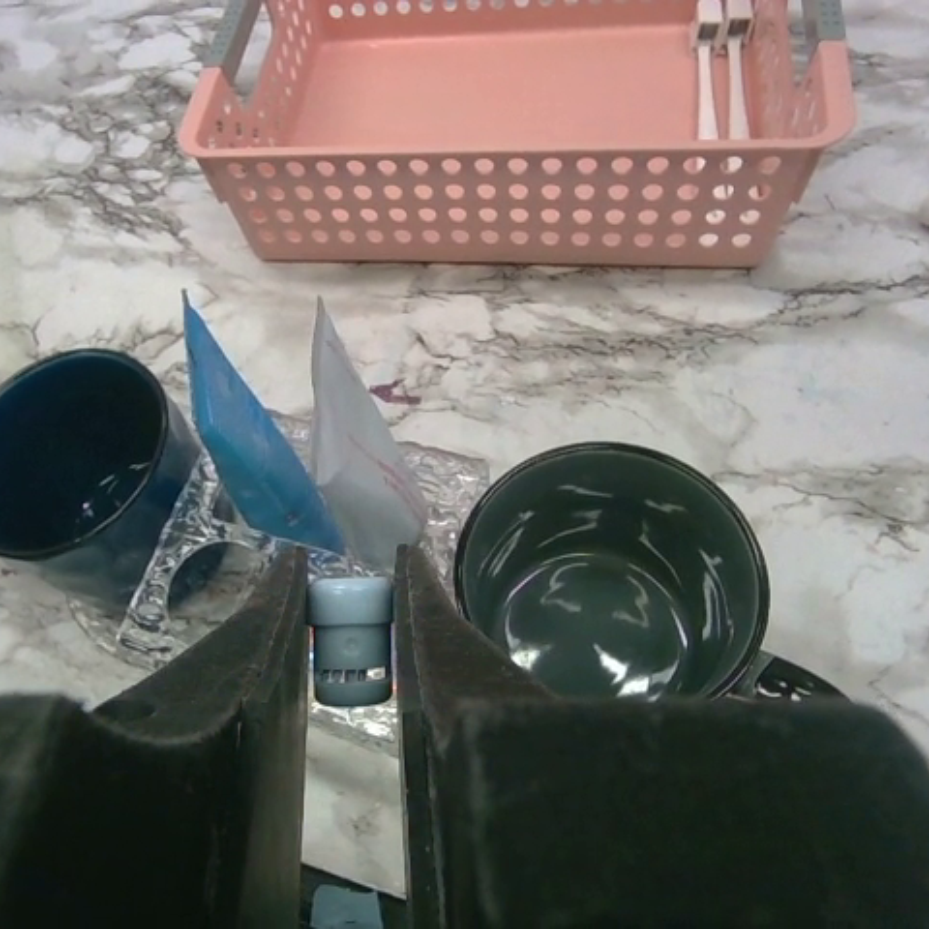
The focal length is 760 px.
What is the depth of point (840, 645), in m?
0.291
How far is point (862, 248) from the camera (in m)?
0.370
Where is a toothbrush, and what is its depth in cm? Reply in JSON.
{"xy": [715, 29], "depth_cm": 43.2}
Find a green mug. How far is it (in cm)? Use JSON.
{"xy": [606, 562], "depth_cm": 29.3}
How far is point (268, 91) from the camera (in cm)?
43.6
